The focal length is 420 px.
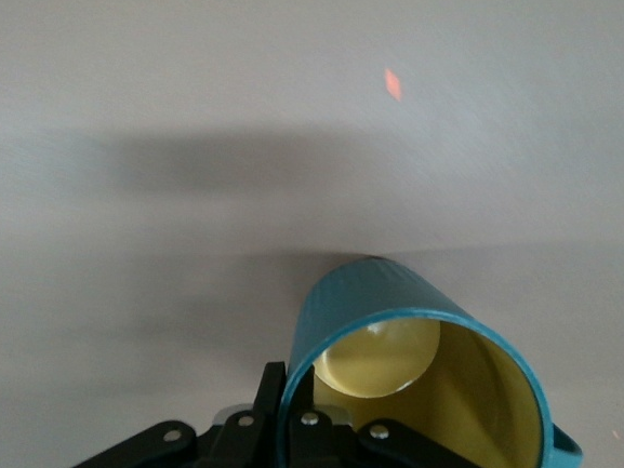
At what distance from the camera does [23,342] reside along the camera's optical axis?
23.0 centimetres

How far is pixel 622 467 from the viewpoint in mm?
230

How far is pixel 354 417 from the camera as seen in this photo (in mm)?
205

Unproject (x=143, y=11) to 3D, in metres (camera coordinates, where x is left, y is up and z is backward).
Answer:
(0.078, 0.103, -0.192)

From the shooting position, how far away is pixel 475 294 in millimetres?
213

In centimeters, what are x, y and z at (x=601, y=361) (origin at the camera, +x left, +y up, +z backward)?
(-15.4, -6.8, -21.8)

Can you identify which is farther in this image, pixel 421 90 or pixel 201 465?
pixel 421 90

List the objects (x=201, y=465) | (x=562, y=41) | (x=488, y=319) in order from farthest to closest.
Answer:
(x=488, y=319) > (x=562, y=41) > (x=201, y=465)

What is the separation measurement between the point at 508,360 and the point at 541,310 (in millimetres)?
95

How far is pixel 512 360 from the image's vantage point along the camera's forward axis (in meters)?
0.132

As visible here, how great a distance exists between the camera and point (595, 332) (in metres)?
0.215

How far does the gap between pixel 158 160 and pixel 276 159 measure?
0.058 metres

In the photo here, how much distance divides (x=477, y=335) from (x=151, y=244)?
160 millimetres

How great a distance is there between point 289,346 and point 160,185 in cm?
10.6

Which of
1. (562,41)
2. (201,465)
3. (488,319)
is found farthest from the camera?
(488,319)

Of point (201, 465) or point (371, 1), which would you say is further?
point (371, 1)

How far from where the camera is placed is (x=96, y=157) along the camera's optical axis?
207 millimetres

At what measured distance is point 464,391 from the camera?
0.600 ft

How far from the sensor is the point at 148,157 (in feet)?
0.676

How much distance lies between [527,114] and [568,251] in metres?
0.072

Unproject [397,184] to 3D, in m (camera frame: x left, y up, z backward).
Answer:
(-0.042, 0.024, -0.204)

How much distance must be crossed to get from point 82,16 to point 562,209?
0.246 meters
